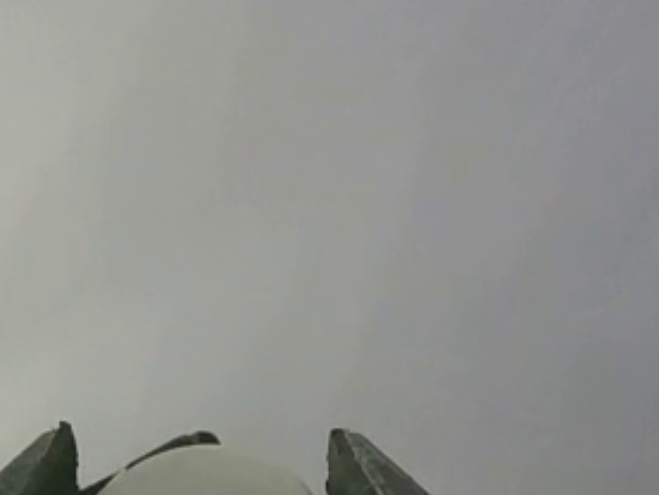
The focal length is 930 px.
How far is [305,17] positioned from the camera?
0.82m

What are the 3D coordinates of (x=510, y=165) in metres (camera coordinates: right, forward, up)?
(0.150, 0.819, 0.068)

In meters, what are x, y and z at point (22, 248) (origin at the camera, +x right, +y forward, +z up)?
(-0.297, 0.875, -0.001)

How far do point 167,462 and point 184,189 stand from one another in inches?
28.69

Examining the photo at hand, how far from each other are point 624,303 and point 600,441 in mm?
126

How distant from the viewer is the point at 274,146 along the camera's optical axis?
83.7 cm

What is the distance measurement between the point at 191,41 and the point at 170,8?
0.114ft

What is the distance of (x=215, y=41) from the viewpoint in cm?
82.8

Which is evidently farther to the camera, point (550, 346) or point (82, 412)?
point (82, 412)

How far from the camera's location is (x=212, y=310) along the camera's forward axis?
865mm

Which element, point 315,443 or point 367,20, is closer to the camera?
point 367,20

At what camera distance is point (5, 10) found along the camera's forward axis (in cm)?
84.3

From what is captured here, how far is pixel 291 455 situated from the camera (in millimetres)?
879

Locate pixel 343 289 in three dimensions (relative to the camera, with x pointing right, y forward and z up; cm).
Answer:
(1.1, 85.0, -3.9)

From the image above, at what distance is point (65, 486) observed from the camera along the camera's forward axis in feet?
0.40

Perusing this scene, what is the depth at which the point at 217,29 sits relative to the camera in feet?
2.71

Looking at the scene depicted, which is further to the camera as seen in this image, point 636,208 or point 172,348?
point 172,348

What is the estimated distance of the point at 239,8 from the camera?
32.38 inches

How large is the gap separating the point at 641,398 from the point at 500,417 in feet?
0.39

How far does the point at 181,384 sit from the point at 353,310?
180 millimetres

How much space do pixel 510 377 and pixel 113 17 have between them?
18.85 inches
